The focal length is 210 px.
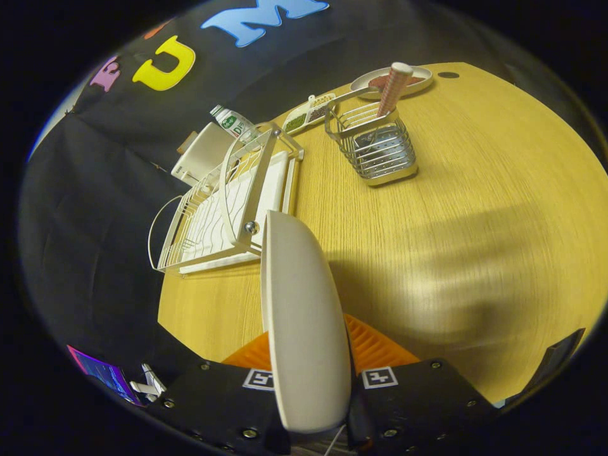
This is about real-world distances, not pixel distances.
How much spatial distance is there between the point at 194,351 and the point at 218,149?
58.3 centimetres

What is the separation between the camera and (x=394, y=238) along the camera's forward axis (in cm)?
19.1

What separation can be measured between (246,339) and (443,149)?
0.393 metres

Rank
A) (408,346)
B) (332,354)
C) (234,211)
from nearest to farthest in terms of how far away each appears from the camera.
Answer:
(332,354) < (408,346) < (234,211)

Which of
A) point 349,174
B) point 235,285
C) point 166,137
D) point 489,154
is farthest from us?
point 166,137

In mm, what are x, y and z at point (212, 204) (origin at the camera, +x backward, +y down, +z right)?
(-507, -71, -241)

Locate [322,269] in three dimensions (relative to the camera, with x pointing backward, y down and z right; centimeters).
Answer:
(-10.0, 2.3, 0.9)

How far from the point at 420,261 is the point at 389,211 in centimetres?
7.5

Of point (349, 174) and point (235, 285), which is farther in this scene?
point (235, 285)

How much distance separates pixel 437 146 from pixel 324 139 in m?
0.222

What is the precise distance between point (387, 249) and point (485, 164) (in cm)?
16.6

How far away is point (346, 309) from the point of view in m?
0.183

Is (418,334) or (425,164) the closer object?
(418,334)

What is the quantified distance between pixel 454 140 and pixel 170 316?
80.4 centimetres

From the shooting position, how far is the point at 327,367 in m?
0.060

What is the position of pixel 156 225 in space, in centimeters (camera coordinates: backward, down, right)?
(-84.1, -2.2, -73.7)

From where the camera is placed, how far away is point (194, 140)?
0.472 meters

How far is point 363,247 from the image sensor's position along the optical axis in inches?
8.18

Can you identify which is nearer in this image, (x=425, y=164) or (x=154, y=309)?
(x=425, y=164)

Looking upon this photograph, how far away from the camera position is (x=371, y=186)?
0.244 m

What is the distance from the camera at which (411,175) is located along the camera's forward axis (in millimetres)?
214

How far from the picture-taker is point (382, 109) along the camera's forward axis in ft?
0.438

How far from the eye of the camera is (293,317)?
0.241 ft
